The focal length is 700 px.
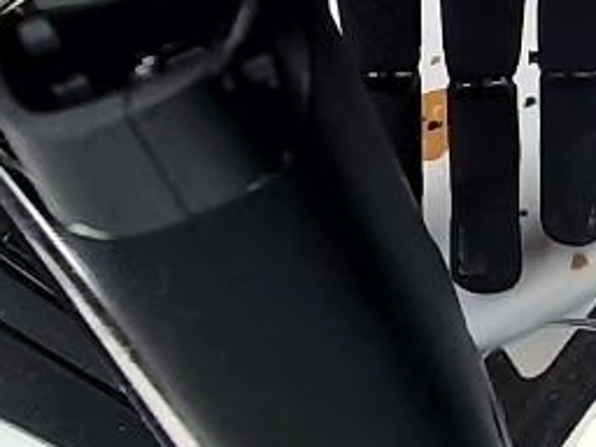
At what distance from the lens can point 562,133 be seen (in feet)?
0.45

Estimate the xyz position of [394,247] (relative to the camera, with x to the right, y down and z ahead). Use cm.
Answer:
(0.9, 0.2, 6.2)

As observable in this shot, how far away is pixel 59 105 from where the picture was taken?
0.178 ft

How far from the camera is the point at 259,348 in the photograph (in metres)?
0.06

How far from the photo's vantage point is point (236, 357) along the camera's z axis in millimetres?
64

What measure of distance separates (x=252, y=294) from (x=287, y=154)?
0.01 m

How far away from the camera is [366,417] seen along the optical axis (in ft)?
0.22

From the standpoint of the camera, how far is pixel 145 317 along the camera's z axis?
6.3cm

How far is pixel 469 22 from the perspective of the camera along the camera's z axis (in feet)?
0.43

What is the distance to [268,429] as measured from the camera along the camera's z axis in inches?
2.72

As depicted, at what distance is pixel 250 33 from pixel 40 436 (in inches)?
7.95

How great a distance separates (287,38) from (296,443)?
39 millimetres

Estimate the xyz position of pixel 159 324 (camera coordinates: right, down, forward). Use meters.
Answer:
(-0.012, 0.009, 0.063)

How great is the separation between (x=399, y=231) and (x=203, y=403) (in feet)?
0.08

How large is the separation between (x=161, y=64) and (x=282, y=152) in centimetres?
1.1

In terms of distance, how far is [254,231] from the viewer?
0.06 meters

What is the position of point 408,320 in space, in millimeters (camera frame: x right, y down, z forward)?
(10, 9, 65)
